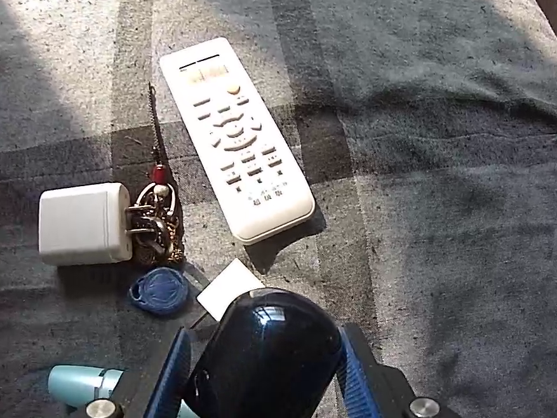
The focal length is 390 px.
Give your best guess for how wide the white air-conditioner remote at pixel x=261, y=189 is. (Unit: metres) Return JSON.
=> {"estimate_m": 0.046}
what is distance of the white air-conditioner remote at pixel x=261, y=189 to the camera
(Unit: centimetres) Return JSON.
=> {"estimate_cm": 20.5}
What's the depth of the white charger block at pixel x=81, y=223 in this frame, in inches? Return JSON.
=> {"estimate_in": 7.6}
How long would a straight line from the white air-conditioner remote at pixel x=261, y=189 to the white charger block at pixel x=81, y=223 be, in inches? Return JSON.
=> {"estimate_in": 3.9}
